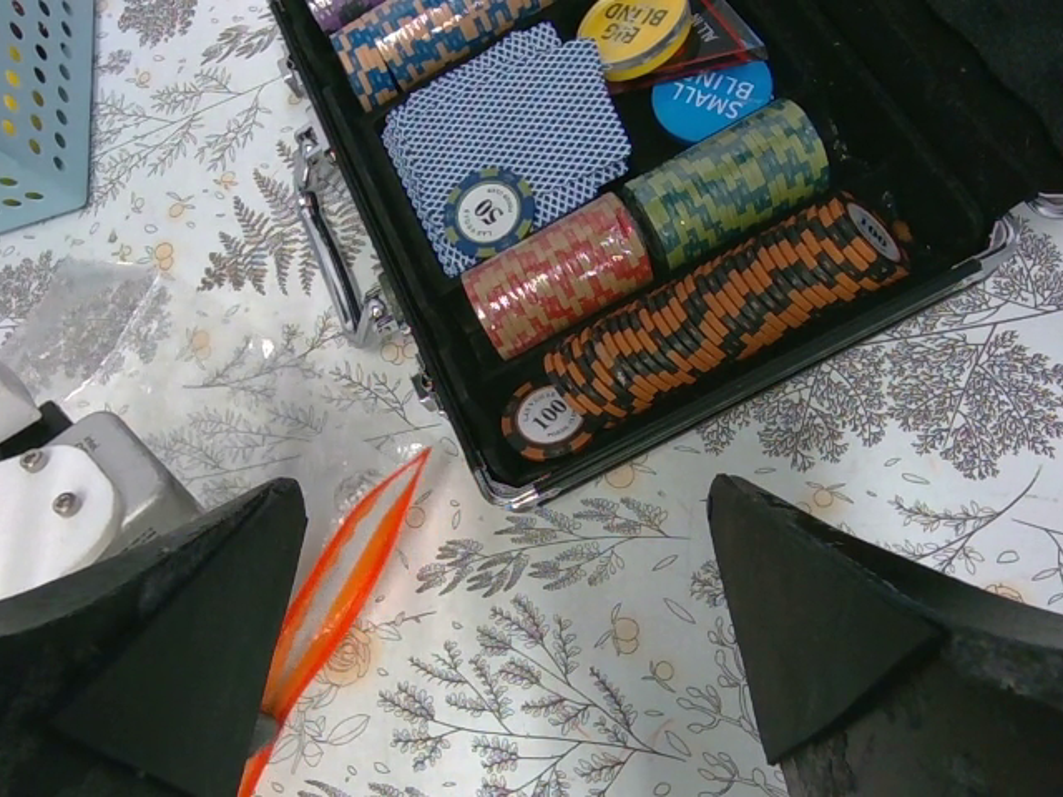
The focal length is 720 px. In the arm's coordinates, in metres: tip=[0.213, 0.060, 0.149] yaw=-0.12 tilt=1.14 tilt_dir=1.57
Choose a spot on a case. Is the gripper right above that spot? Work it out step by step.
Case: pixel (987, 103)
Going straight down, the gripper lands at: (605, 540)
Gap right in the image ≈ 0.146 m
Gap up in the image ≈ 0.143 m
Image right, in the arm's axes = (cos(yaw), sin(yaw)) = (cos(-0.12), sin(-0.12)) = (0.993, -0.120)
Image up, in the arm's axes = (-sin(yaw), cos(yaw)) = (0.120, 0.993)
Move = gap right * image right + gap up * image up = 0.146 * (0.993, -0.120) + 0.143 * (0.120, 0.993) = (0.162, 0.124) m
Target = tip + move = (0.213, 0.060) + (0.162, 0.124) = (0.375, 0.184) m
Distance to move = sqrt(0.162^2 + 0.124^2) = 0.204 m
Lined up (within 0.02 m)? 0.204 >= 0.02, so no
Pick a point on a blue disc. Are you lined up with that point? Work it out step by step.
Blue disc: pixel (705, 100)
Going straight down, the gripper lands at: (605, 540)
Gap right in the image ≈ 0.052 m
Gap up in the image ≈ 0.184 m
Image right, in the arm's axes = (cos(yaw), sin(yaw)) = (cos(-0.12), sin(-0.12)) = (0.993, -0.120)
Image up, in the arm's axes = (-sin(yaw), cos(yaw)) = (0.120, 0.993)
Move = gap right * image right + gap up * image up = 0.052 * (0.993, -0.120) + 0.184 * (0.120, 0.993) = (0.074, 0.176) m
Target = tip + move = (0.213, 0.060) + (0.074, 0.176) = (0.287, 0.236) m
Distance to move = sqrt(0.074^2 + 0.176^2) = 0.191 m
Lined up (within 0.02 m)? 0.191 >= 0.02, so no
